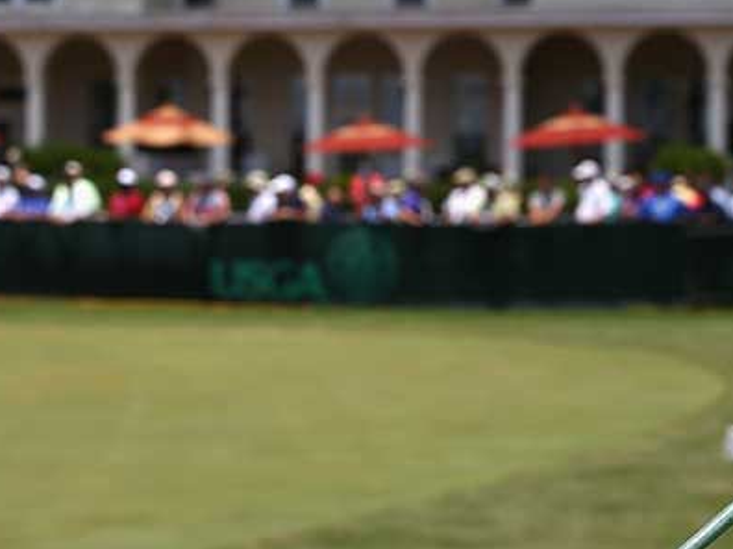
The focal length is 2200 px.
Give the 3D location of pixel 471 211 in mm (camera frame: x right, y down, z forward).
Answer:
(1387, -840, 29339)

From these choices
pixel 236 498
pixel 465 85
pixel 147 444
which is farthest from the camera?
pixel 465 85

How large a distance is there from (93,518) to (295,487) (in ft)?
4.52

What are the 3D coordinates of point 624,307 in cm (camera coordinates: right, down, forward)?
(296, 38, 2541)

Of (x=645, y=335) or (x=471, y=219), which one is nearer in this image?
(x=645, y=335)

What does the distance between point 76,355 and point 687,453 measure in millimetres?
7860

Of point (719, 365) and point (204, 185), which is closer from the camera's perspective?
point (719, 365)

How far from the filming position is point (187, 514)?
1044 centimetres

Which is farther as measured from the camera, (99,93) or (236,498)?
(99,93)

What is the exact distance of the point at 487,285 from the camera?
84.0ft

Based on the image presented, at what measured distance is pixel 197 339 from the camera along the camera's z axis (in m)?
21.2

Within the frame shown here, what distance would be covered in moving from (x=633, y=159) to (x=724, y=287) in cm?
2589

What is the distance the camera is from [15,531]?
9946 mm

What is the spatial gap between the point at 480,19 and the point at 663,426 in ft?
115

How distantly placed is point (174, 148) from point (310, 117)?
3310mm

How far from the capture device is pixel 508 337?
21.8 meters

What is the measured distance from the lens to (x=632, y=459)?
40.4 ft

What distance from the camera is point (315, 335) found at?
71.6ft

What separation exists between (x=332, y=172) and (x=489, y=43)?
500 cm

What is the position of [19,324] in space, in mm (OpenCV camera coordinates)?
(-3727, 537, 23464)

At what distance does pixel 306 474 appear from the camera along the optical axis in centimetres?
1182

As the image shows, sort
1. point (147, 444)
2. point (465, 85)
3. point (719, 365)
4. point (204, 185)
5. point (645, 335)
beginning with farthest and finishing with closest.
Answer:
point (465, 85), point (204, 185), point (645, 335), point (719, 365), point (147, 444)

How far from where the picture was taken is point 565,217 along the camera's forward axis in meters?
30.3
